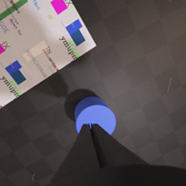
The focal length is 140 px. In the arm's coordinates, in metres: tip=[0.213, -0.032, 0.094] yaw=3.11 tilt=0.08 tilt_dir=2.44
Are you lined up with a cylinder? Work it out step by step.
Cylinder: pixel (94, 114)
Spot straight below the gripper: (86, 116)
Gap right in the picture ≈ 0.009 m
Gap up in the picture ≈ 0.002 m
Picture right, in the arm's axes = (cos(yaw), sin(yaw)) = (cos(3.11), sin(3.11)) = (-1.000, 0.032)
Picture up, in the arm's axes = (-sin(yaw), cos(yaw)) = (-0.032, -1.000)
Move = gap right * picture right + gap up * picture up = 0.009 * (-1.000, 0.032) + 0.002 * (-0.032, -1.000) = (-0.009, -0.002) m
New position = tip + move = (0.213, -0.032) + (-0.009, -0.002) = (0.204, -0.034) m
Distance to move = sqrt((-0.009)^2 + (-0.002)^2) = 0.009 m
Lined up (within 0.02 m)? 0.009 < 0.02, so yes
